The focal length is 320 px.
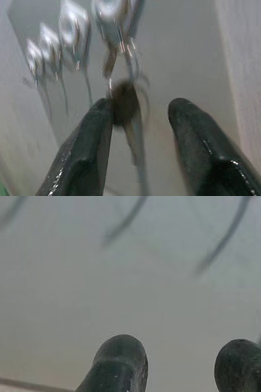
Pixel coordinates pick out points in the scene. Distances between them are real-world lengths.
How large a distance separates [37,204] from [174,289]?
0.300 ft

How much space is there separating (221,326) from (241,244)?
53mm

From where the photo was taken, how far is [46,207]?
0.610 feet

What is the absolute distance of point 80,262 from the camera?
192mm

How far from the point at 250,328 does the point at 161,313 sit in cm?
5.9

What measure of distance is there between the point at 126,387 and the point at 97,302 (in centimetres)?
13.0

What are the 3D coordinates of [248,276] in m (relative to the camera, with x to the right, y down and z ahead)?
(0.073, -0.011, 0.190)

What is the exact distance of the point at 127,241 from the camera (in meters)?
0.189

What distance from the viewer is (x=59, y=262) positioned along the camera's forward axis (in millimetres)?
193

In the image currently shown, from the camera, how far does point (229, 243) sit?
0.612ft

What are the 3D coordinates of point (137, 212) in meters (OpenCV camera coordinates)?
(0.005, -0.046, 0.185)

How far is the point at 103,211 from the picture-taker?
18.5cm

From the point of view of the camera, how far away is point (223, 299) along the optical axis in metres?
0.194

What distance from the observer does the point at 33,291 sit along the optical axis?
197mm

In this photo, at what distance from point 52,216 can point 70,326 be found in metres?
0.066

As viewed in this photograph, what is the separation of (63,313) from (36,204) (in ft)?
0.209

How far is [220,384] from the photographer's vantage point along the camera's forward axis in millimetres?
95

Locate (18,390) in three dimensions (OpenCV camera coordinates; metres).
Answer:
(-0.075, 0.066, 0.216)
